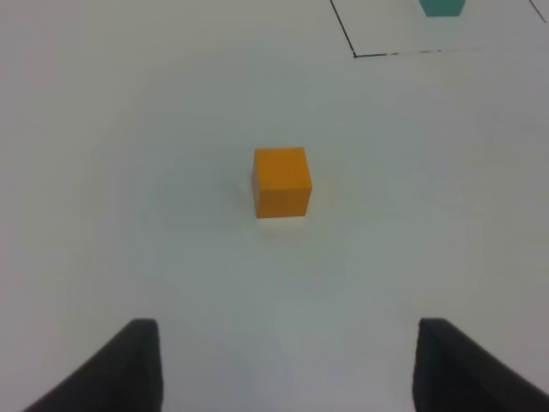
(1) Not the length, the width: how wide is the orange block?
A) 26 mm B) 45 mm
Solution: B)
